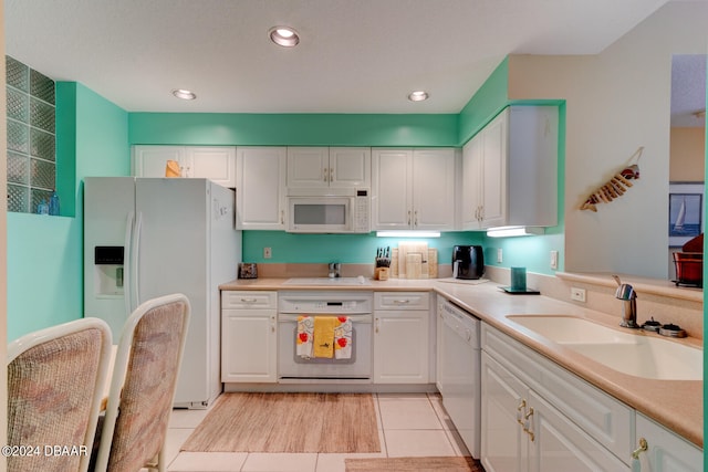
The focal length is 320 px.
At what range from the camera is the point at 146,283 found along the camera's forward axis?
241cm

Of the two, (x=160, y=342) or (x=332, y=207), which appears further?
(x=332, y=207)

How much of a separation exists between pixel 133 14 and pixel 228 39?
1.54 ft

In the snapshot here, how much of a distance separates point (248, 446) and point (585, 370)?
1.99 m

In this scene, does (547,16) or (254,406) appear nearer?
(547,16)

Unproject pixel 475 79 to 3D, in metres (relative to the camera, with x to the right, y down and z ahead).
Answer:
(0.90, -1.16, 2.36)

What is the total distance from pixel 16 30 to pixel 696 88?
453 cm

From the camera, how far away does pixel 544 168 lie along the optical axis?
6.82ft

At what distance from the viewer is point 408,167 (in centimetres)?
307

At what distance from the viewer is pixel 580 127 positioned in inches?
79.0

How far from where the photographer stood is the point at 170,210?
243cm

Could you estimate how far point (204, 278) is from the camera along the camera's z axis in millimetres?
2457

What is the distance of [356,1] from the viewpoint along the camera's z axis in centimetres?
158

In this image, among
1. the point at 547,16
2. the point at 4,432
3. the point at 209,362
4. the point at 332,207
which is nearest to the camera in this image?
the point at 4,432

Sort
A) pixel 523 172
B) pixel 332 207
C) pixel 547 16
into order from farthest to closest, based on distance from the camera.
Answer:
pixel 332 207 > pixel 523 172 > pixel 547 16

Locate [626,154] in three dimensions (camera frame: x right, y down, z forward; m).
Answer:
(1.69, -0.51, 1.97)

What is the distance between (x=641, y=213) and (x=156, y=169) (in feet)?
12.6

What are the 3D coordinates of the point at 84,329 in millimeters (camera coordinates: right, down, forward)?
(-652, 228, 771)

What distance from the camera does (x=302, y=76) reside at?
2.34 m

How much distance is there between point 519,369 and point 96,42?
9.52 ft

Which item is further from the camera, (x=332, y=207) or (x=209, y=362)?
(x=332, y=207)

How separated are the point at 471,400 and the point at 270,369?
5.36 feet

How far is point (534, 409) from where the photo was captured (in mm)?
1204
